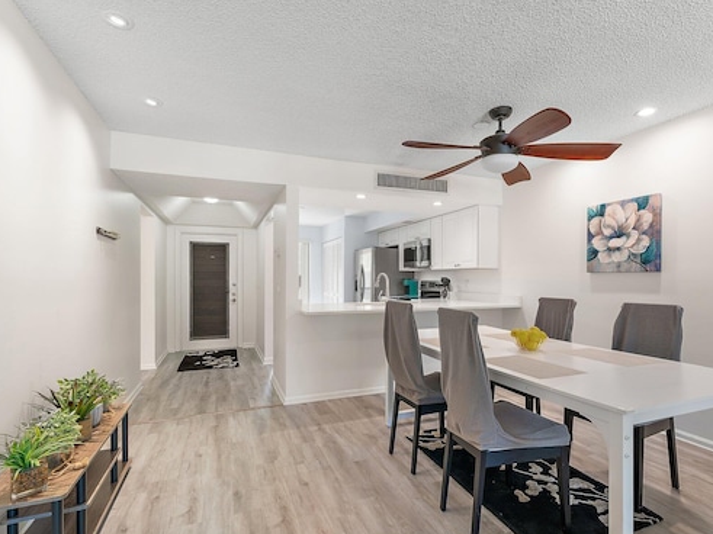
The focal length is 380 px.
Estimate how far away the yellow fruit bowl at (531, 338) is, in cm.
239.1
